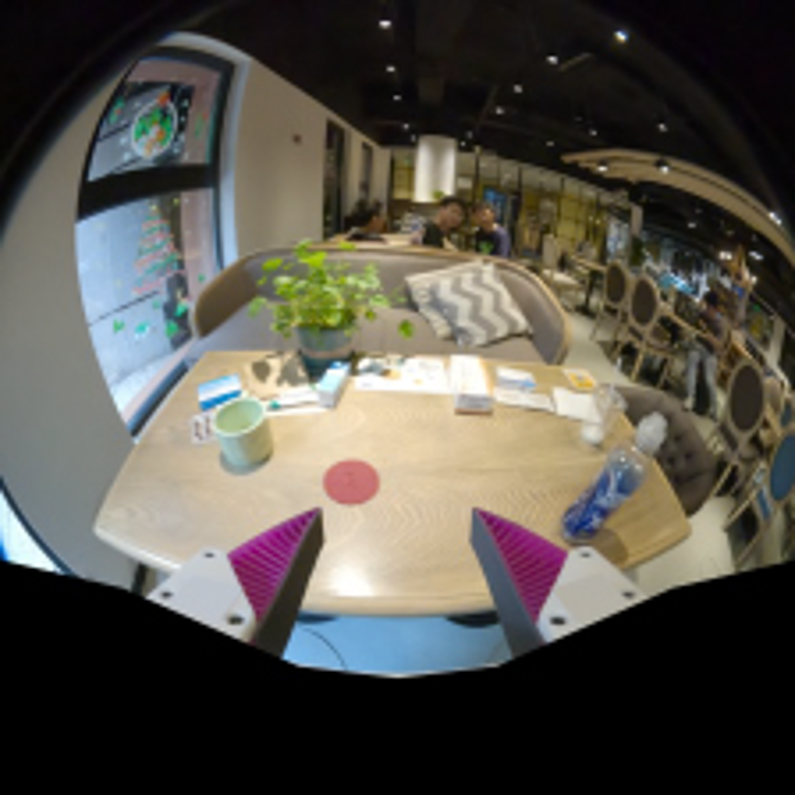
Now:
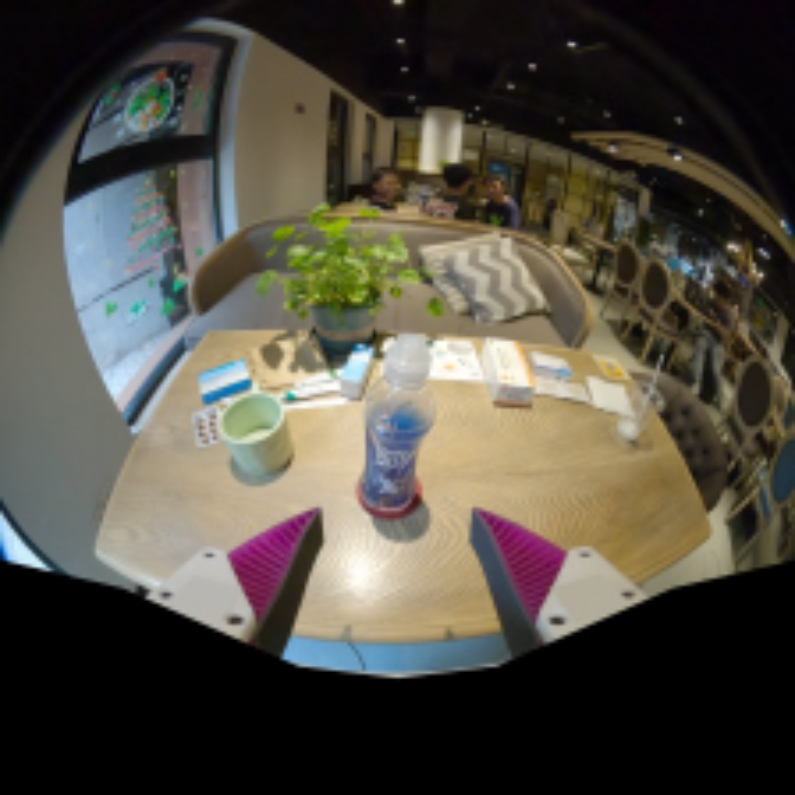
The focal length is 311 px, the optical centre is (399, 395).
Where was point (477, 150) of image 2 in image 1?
[471, 178]
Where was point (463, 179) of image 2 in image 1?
[454, 208]
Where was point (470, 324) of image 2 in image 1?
[451, 347]
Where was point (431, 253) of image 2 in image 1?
[417, 282]
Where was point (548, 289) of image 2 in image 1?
[530, 312]
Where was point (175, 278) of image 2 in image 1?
[178, 303]
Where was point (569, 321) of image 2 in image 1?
[549, 341]
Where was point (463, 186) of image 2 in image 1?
[453, 215]
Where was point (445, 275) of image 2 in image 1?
[429, 302]
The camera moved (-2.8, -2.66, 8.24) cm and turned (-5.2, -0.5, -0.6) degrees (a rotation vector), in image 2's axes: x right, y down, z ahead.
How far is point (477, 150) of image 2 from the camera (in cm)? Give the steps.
In image 1: (471, 178)
Lens distortion: too large to triangulate
Estimated depth: about 419.5 cm
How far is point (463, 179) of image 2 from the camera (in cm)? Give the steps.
In image 1: (454, 208)
Lens distortion: too large to triangulate
Estimated depth: about 174.4 cm
